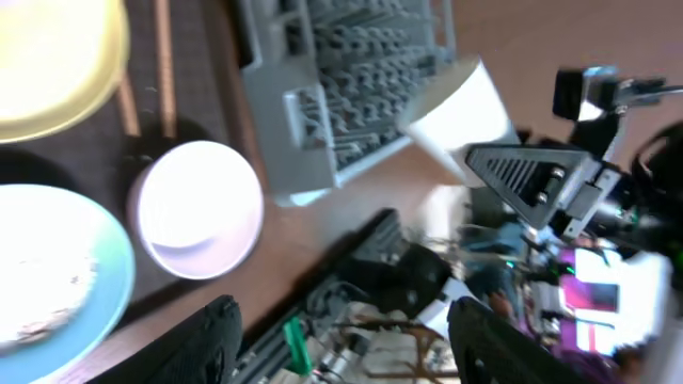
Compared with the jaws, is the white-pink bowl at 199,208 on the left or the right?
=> left
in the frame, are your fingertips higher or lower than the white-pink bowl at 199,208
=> lower
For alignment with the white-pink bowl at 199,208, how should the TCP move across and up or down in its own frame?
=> left 142 mm, down 91 mm
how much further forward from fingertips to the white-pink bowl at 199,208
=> 226 mm
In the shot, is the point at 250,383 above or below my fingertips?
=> below
